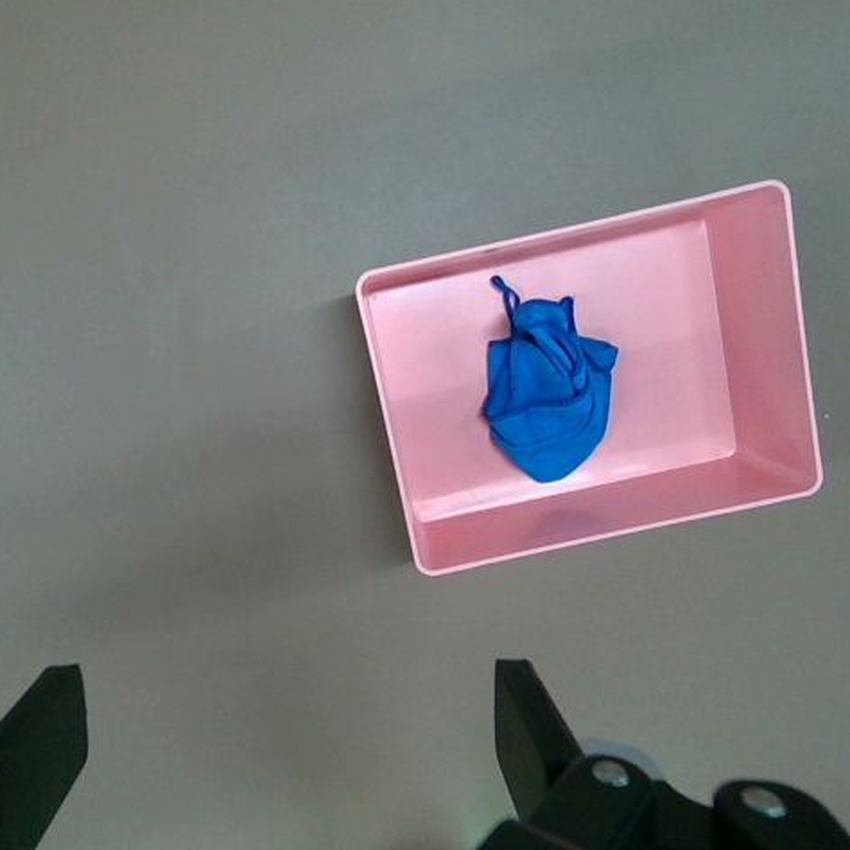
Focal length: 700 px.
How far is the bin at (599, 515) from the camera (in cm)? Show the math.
True size ≈ 33.4 cm
Edge pixels: (386, 427), (805, 335)
Size in the image = √((805 - 386)² + (427 - 335)²) = 429 px
Distance = focal length × true size / size in the image = 700 × 33.4 / 429 = 54.5 cm
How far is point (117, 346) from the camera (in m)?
0.619
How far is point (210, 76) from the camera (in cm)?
57.9
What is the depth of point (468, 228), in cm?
59.7
